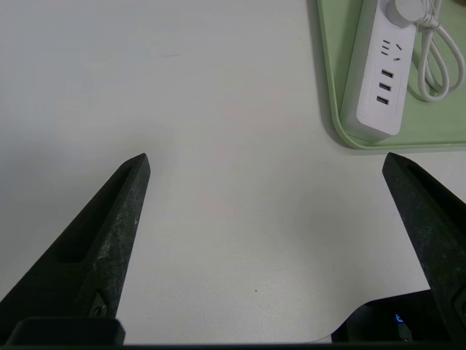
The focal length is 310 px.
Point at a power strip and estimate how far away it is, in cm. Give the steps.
Location: (375, 91)
Edge pixels: (366, 140), (389, 21)
Apparent size = √((389 - 366)² + (140 - 21)²) = 121 px
True size ≈ 12.2 cm
Depth = focal length × true size / apparent size = 310 × 12.2 / 121 = 31.3 cm
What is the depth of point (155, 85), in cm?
27.5
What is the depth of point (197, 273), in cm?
26.2
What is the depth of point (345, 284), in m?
0.293
